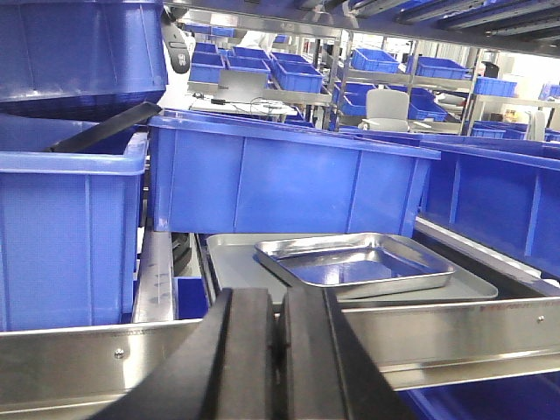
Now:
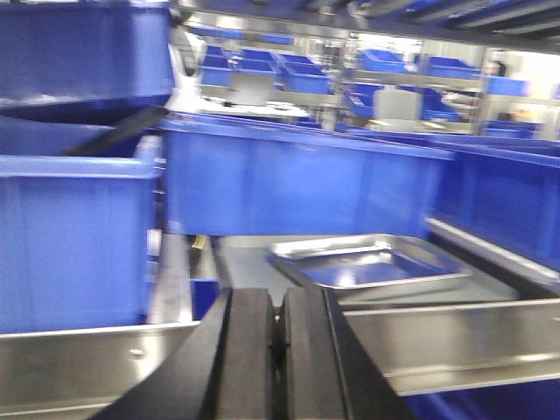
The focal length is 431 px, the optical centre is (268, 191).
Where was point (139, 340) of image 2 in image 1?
[123, 339]
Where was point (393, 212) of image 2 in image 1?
[381, 211]
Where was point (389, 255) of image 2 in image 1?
[377, 254]
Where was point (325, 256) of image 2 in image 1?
[312, 254]
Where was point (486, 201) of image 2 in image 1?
[474, 201]
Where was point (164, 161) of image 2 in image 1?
[148, 157]
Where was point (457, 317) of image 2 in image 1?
[442, 314]
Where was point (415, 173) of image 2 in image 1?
[404, 172]
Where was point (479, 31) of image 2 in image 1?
[473, 32]
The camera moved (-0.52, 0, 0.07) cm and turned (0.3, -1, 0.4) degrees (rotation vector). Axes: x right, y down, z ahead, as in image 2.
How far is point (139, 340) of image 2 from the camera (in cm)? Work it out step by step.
Match in image 1: (123, 339)
Lens distortion: small
With the camera's turn undone = (123, 339) rotated by (-0.3, 1, -0.4) degrees = (132, 342)
Shift in x = 132 - 139 = -7 px, too small to triangulate
Estimated depth: about 36.7 cm
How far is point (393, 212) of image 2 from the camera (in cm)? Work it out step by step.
Match in image 1: (381, 211)
Lens distortion: small
With the camera's turn undone = (381, 211) rotated by (-0.3, 1, -0.4) degrees = (389, 213)
Shift in x = 389 - 393 = -4 px, too small to triangulate
Estimated depth: about 74.3 cm
